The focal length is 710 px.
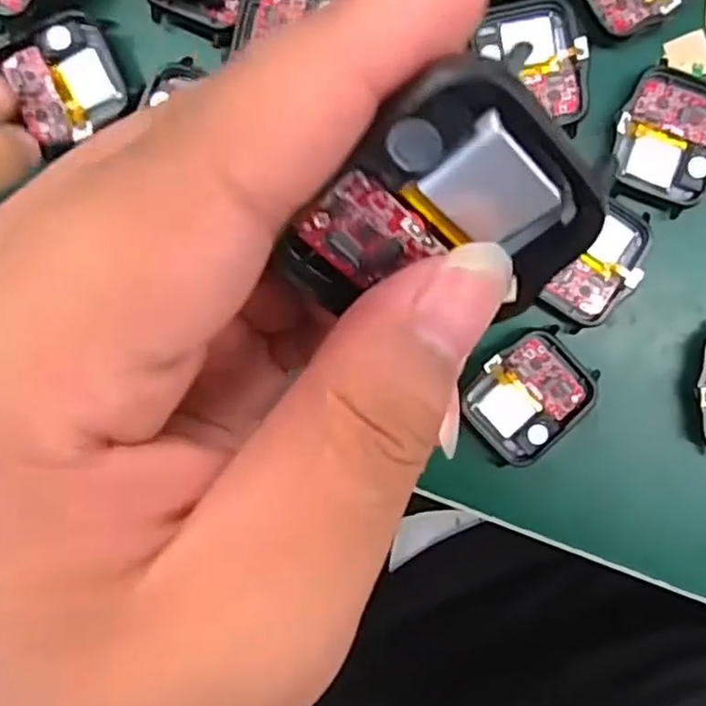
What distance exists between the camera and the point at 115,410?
0.282 feet

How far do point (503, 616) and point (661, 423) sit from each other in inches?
5.19

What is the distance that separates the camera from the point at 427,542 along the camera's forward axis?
1.349 feet

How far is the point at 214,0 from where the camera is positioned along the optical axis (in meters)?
0.249

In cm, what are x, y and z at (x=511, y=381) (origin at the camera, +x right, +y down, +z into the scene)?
(5.8, 1.0, 24.9)

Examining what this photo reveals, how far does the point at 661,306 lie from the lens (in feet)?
0.825

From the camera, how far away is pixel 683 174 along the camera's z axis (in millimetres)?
237

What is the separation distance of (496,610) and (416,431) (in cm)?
26.6

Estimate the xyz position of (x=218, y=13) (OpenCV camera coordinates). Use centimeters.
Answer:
(-4.3, -11.4, 25.0)

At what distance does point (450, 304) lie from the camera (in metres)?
0.103

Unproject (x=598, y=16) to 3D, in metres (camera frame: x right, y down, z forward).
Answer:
(0.085, -0.115, 0.236)

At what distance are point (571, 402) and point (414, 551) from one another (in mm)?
194

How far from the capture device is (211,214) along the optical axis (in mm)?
84

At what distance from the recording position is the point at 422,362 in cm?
10.3

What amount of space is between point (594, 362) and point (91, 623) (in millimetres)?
204

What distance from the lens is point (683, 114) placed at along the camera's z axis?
23.6 centimetres
